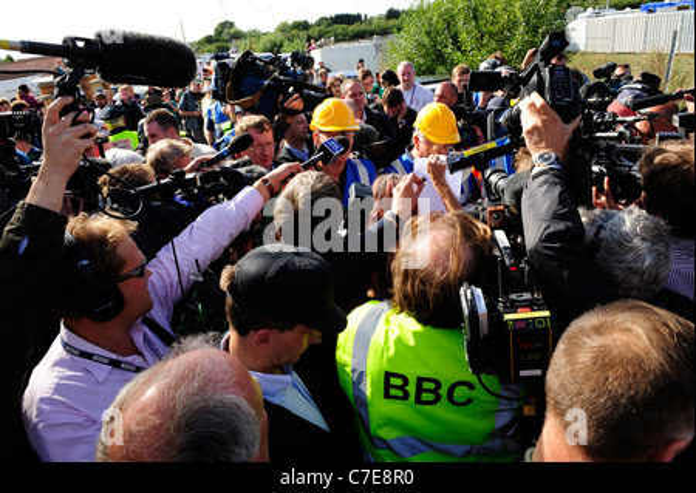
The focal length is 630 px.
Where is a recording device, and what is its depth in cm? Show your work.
Location: (265, 82)
Opposite edges: (214, 79), (327, 90)
Apparent size = sqrt((327 - 214)^2 + (90 - 79)^2) = 114 px
Actual size ≈ 53.3 cm
Depth = focal length * actual size / apparent size = 630 * 53.3 / 114 = 294.6 cm
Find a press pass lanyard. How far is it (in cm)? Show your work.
Location: (101, 359)
Opposite edges: (61, 342), (143, 370)
Apparent size = sqrt((143 - 61)^2 + (370 - 342)^2) = 87 px
Actual size ≈ 18.8 cm
Depth = focal length * actual size / apparent size = 630 * 18.8 / 87 = 136.1 cm
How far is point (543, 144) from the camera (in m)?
1.456
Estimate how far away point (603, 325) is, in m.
1.028
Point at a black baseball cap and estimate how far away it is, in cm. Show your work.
Location: (288, 288)
Opposite edges: (237, 263), (345, 316)
Apparent size = sqrt((345 - 237)^2 + (316 - 263)^2) = 120 px
Actual size ≈ 25.0 cm
Depth = focal length * actual size / apparent size = 630 * 25.0 / 120 = 131.2 cm
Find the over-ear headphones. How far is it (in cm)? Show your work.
Location: (95, 286)
Opposite edges: (65, 232), (112, 319)
Apparent size = sqrt((112 - 65)^2 + (319 - 232)^2) = 99 px
Actual size ≈ 20.7 cm
Depth = focal length * actual size / apparent size = 630 * 20.7 / 99 = 131.7 cm
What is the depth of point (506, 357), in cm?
114.4
